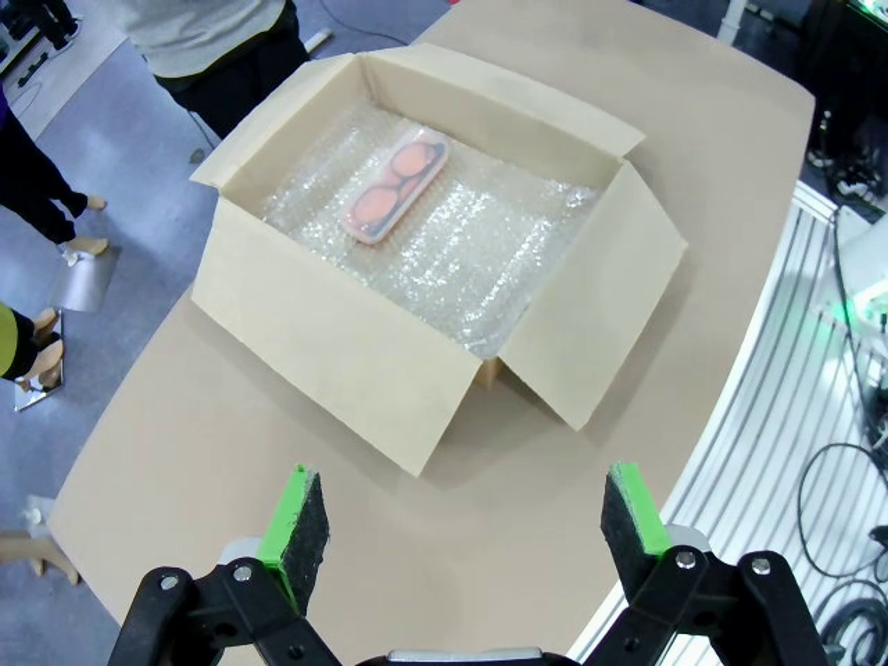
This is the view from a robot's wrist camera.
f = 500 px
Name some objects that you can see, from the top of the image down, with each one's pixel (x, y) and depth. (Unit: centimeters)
- bubble wrap: [469, 257]; 54.3 cm
- open cardboard box: [365, 360]; 44.8 cm

